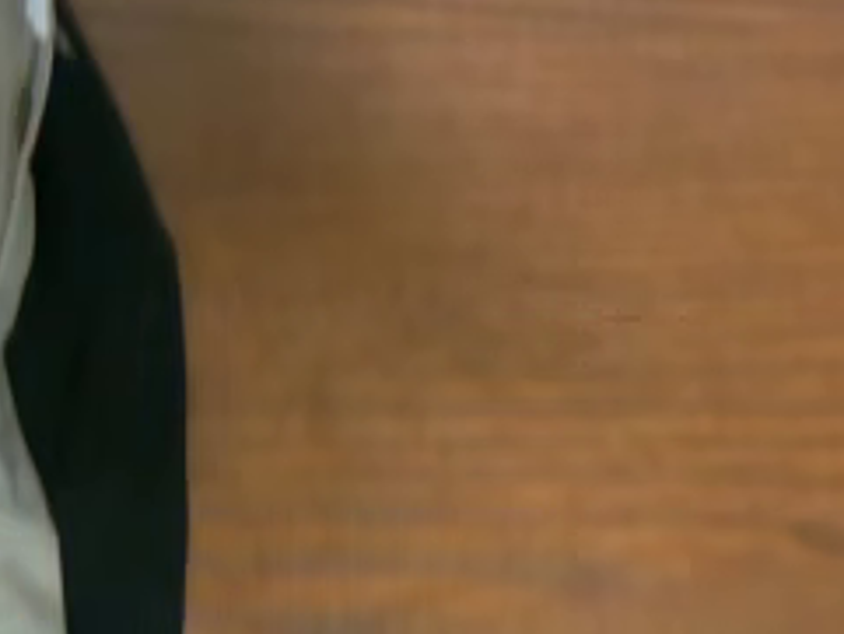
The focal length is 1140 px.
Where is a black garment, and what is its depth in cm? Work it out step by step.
Location: (96, 348)
Endpoints: (31, 444), (185, 441)
Apparent size = √((185 - 31)² + (444 - 441)²) = 154 px
True size ≈ 4.1 cm
Depth = focal length · true size / apparent size = 1140 · 4.1 / 154 = 30.4 cm
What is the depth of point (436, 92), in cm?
37.5
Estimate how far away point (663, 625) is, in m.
0.353
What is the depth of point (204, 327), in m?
0.344
